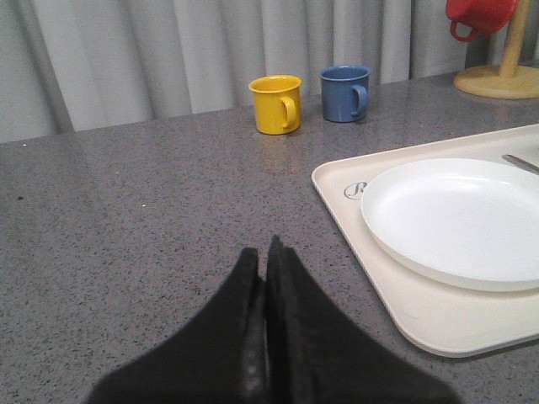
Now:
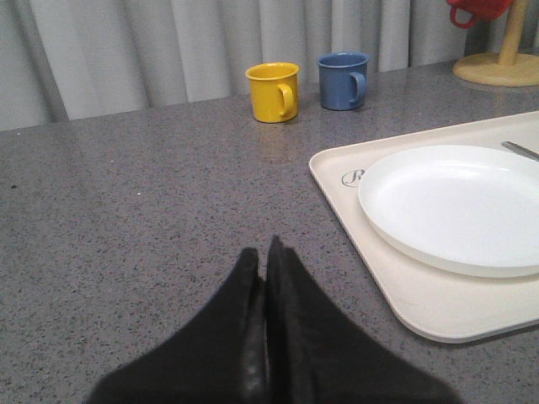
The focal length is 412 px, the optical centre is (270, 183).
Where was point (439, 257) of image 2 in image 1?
[441, 271]
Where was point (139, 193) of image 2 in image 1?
[144, 204]
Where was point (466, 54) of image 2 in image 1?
[466, 66]
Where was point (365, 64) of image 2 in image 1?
[366, 77]
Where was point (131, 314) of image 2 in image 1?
[137, 326]
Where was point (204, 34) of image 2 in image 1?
[208, 47]
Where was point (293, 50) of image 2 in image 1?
[296, 62]
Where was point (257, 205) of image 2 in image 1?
[260, 218]
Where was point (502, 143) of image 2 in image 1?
[503, 156]
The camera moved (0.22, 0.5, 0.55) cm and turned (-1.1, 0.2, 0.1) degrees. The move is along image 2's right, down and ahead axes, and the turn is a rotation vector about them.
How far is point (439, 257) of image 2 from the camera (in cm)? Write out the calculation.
Same point in image 1: (441, 271)
Lens distortion: small
With the camera's turn undone = (441, 271) rotated by (1.1, -0.2, -0.1) degrees = (439, 262)
Disparity in y = 262 - 257 = 5 px, too small to triangulate
Depth ≈ 30.7 cm
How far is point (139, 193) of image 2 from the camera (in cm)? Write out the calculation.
Same point in image 1: (144, 204)
Lens distortion: small
With the camera's turn undone = (144, 204) rotated by (1.1, -0.2, -0.1) degrees = (143, 196)
Disparity in x = 143 - 139 = 4 px, too small to triangulate
Depth ≈ 46.3 cm
